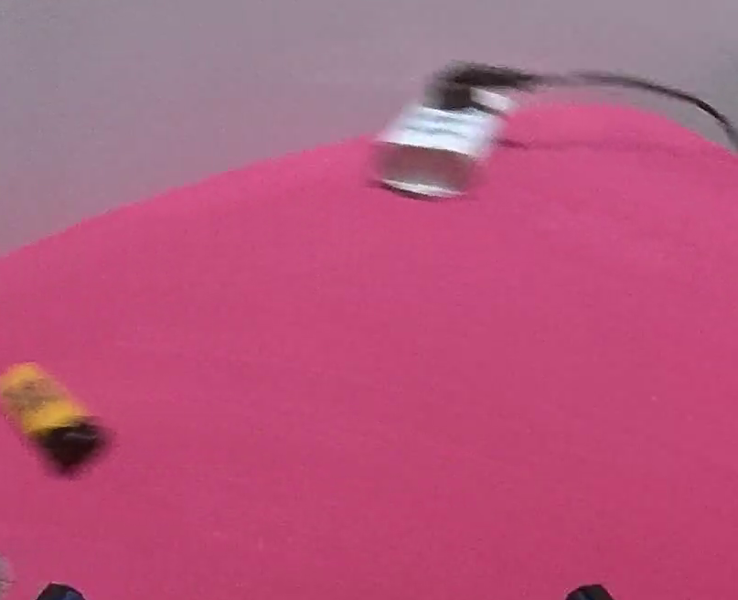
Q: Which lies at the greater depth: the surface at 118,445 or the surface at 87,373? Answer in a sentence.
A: The surface at 87,373 sits farther back.
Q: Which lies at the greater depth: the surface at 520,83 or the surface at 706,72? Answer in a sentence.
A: The surface at 706,72 sits farther back.
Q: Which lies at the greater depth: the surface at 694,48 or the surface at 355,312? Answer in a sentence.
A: The surface at 694,48 sits farther back.
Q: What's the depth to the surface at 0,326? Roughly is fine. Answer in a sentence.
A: It's roughly 11in from the lens.
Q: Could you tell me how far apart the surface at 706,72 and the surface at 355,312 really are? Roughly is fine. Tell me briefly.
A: About 19in apart.
